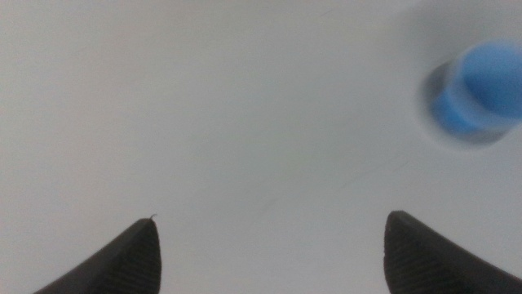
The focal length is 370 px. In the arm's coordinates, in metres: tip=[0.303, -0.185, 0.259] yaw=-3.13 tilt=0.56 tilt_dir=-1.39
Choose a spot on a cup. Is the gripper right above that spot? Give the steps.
Cup: pixel (476, 96)
Going straight down, the gripper lands at: (295, 218)
Gap right in the picture: about 0.169 m
Gap up in the picture: about 0.103 m
Picture right, in the arm's axes = (cos(yaw), sin(yaw)) = (cos(-3.13), sin(-3.13)) = (-1.000, -0.012)
Picture up, in the arm's axes = (-sin(yaw), cos(yaw)) = (0.012, -1.000)
Move = gap right * picture right + gap up * picture up = 0.169 * (-1.000, -0.012) + 0.103 * (0.012, -1.000) = (-0.168, -0.105) m
New position = tip + move = (0.303, -0.185) + (-0.168, -0.105) = (0.135, -0.290) m
Length of the move = sqrt((-0.168)^2 + (-0.105)^2) = 0.198 m
Lined up (within 0.02 m)? 0.198 >= 0.02, so no
